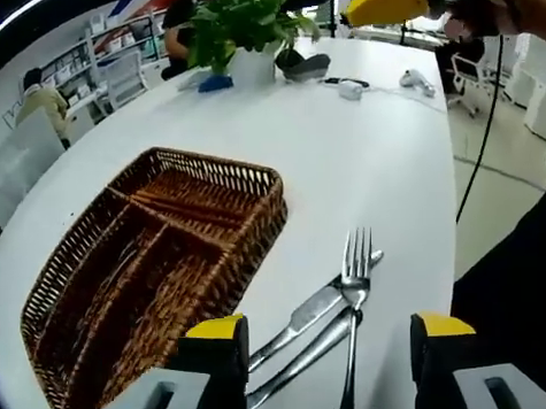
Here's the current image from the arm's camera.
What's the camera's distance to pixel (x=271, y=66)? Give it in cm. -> Depth: 61.7 centimeters.
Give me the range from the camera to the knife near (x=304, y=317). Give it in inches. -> About 7.2 inches from the camera.
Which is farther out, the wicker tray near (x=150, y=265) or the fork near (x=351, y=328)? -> The wicker tray, I'd say.
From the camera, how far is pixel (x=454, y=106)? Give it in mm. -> The depth is 2043 millimeters.
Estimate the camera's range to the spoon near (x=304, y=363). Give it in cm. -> Depth: 15.6 centimeters.
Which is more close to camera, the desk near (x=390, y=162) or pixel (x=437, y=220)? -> Going with pixel (x=437, y=220).
